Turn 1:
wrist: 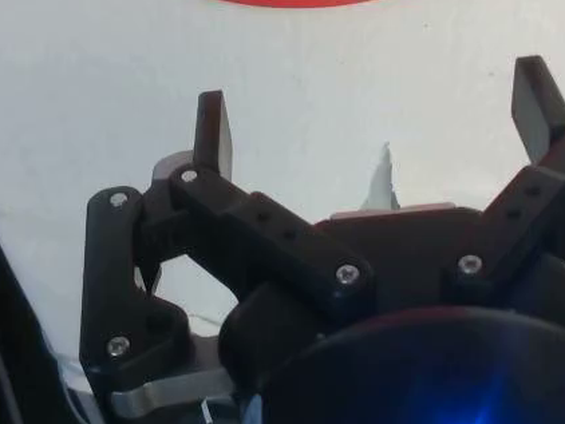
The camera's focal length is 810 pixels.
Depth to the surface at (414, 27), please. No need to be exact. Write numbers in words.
sixty-one centimetres
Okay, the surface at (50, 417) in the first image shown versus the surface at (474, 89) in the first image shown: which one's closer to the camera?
the surface at (474, 89) in the first image shown
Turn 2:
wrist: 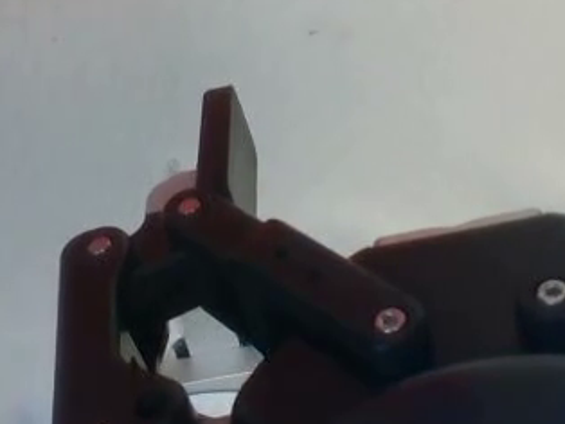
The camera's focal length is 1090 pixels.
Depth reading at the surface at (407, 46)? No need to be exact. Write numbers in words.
fifty-two centimetres
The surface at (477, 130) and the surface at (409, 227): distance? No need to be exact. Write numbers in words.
seven centimetres
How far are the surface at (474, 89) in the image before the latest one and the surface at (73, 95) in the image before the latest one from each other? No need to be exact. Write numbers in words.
thirty-two centimetres
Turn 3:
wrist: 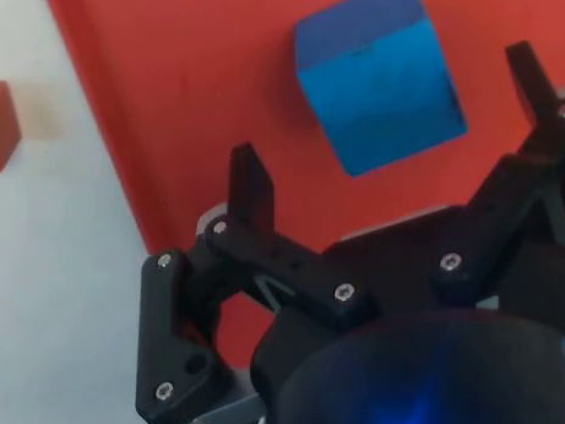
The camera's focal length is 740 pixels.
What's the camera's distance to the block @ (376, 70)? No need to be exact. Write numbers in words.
twenty-four centimetres
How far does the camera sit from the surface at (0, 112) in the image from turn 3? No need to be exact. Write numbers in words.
thirty-one centimetres
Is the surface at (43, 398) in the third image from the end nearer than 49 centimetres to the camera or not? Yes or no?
no
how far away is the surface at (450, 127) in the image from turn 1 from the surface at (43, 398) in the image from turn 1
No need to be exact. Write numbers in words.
seventy-nine centimetres
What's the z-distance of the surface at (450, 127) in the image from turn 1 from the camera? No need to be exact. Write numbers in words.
sixty-eight centimetres
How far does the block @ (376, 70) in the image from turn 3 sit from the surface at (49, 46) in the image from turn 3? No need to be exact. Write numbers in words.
fifteen centimetres
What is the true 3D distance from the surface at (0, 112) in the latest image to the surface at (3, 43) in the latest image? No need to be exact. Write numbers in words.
three centimetres
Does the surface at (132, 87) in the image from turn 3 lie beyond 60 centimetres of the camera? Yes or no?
no
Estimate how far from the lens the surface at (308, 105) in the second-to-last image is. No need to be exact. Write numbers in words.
fifty-four centimetres
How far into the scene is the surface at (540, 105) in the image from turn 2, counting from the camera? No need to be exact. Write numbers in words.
fifty-five centimetres
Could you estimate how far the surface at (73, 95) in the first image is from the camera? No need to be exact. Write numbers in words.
sixty-five centimetres
